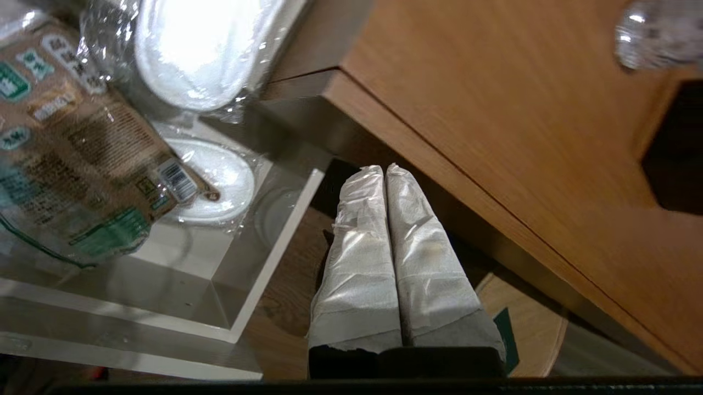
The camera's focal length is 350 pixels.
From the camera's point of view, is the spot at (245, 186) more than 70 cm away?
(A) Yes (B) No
B
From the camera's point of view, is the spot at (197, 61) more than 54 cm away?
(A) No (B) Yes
A
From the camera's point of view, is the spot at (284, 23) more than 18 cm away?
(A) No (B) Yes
B
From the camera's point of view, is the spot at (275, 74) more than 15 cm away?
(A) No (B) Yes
B
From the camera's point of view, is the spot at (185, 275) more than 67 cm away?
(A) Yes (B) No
B
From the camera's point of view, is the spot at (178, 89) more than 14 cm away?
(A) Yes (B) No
A
